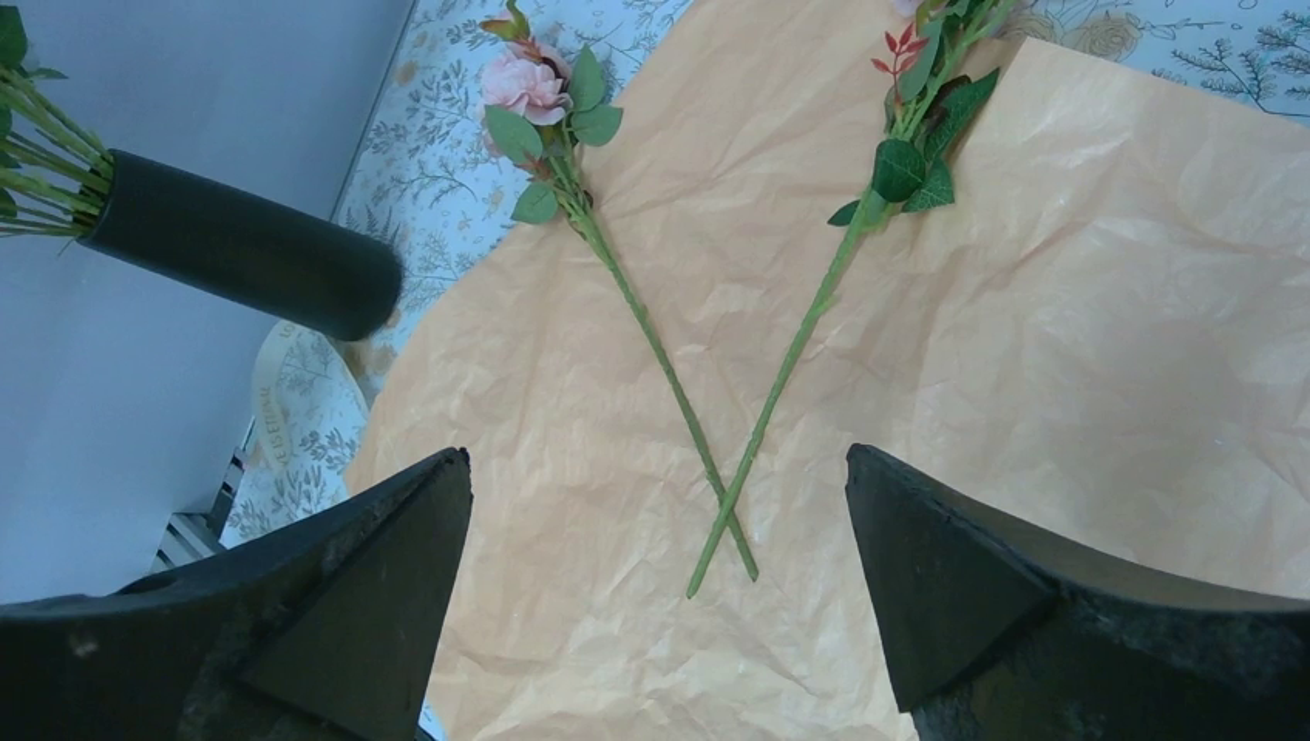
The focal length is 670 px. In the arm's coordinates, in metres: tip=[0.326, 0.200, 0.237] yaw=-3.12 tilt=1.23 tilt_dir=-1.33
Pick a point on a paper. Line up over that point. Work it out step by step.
Paper: pixel (1062, 343)
Going straight down, the gripper lands at: (899, 523)
Error right in the picture: about 0.083 m
Error up in the picture: about 0.073 m
Picture right, in the arm's axes = (cos(yaw), sin(yaw)) = (cos(-3.12), sin(-3.12)) = (-1.000, -0.022)
Picture up, in the arm's axes = (-sin(yaw), cos(yaw)) = (0.022, -1.000)
Move = error right * picture right + error up * picture up = 0.083 * (-1.000, -0.022) + 0.073 * (0.022, -1.000) = (-0.081, -0.075) m
Target = tip + move = (0.326, 0.200) + (-0.081, -0.075) = (0.245, 0.125) m
Length of the move = sqrt((-0.081)^2 + (-0.075)^2) = 0.110 m
Already lined up (within 0.02 m)? 0.110 >= 0.02, so no
